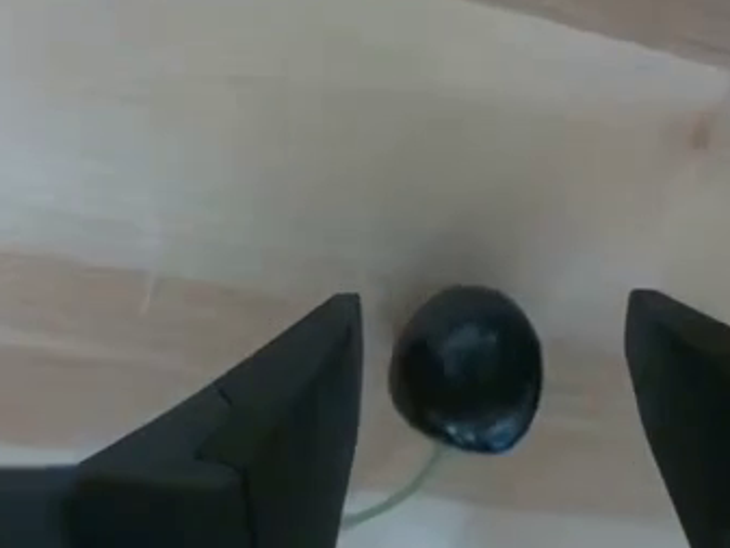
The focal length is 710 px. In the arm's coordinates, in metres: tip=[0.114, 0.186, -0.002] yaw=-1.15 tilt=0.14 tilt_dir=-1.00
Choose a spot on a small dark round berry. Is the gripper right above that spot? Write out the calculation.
Small dark round berry: at (468, 371)
Going straight down, the gripper lands at: (498, 316)
Error right in the picture ~ -0.006 m
Error up in the picture ~ -0.005 m
Picture right, in the arm's axes = (cos(yaw), sin(yaw)) = (cos(-1.15), sin(-1.15)) = (0.408, -0.913)
Picture up, in the arm's axes = (-sin(yaw), cos(yaw)) = (0.913, 0.408)
Move = error right * picture right + error up * picture up = -0.006 * (0.408, -0.913) + (-0.005) * (0.913, 0.408) = (-0.007, 0.003) m
Goal = tip + move = (0.114, 0.186) + (-0.007, 0.003) = (0.107, 0.189) m
Length of the move = sqrt((-0.007)**2 + 0.003**2) = 0.008 m
Lined up (within 0.02 m)? 0.008 < 0.02, so yes
